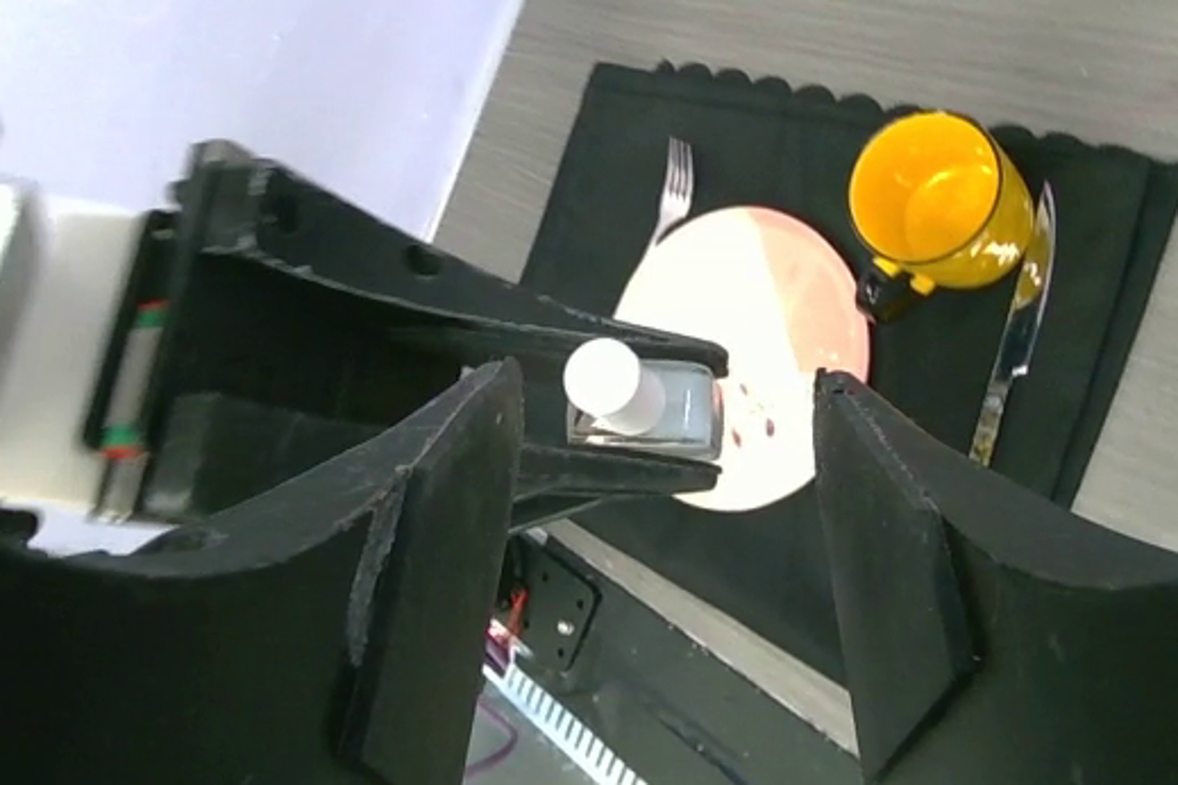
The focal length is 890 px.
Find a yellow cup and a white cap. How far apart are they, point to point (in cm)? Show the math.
Yellow cup: at (938, 196), depth ≈ 55.4 cm
White cap: at (611, 384), depth ≈ 18.1 cm
Difference in the image plane ≈ 19.1 cm
Depth difference = 55.4 - 18.1 = 37.3 cm
Distance = √(difference in the image plane² + depth difference²) = √(19.1² + 37.3²) = 41.9 cm
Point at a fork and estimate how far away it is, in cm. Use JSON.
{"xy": [677, 196], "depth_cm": 68.3}
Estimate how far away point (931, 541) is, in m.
0.08
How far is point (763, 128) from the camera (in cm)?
65.3
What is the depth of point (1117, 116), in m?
0.52
